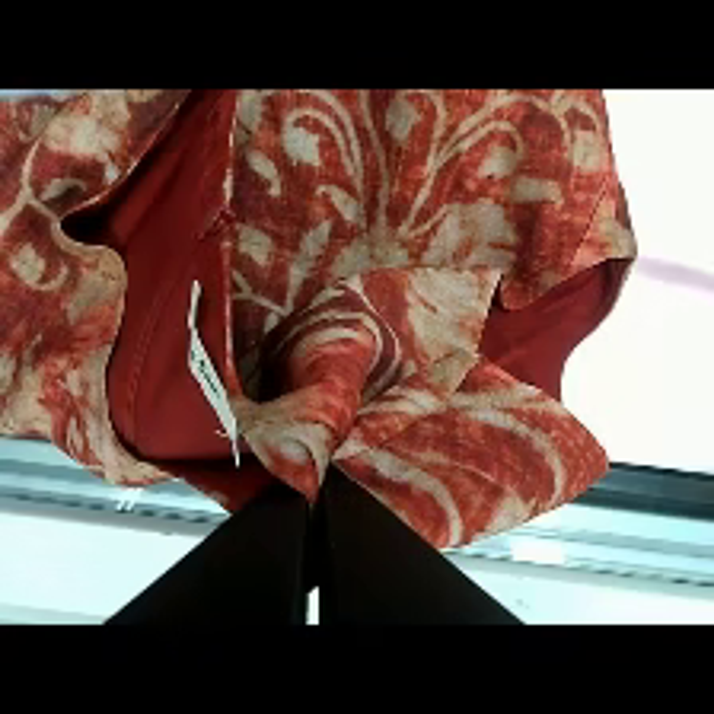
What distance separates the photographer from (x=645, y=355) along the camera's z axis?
0.371 meters

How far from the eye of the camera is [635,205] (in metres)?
0.347

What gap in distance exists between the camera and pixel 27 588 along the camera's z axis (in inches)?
17.22

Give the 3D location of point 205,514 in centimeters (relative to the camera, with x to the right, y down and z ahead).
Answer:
(-5.9, 6.8, 41.5)

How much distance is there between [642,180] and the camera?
13.52 inches

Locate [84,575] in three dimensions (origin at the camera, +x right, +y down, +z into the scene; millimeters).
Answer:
(-133, 107, 433)

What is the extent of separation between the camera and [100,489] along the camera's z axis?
416mm

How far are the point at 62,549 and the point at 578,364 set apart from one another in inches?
12.10

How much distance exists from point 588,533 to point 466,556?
68 millimetres

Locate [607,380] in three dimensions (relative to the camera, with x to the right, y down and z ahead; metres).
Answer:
(0.153, -0.007, 0.376)

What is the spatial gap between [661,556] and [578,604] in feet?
0.173

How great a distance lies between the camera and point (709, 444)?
0.384m

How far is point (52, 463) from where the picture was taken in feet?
1.350

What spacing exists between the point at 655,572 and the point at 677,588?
1.6 centimetres

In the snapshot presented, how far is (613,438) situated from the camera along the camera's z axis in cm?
38.6

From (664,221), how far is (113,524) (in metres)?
0.332

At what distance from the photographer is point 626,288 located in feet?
1.185
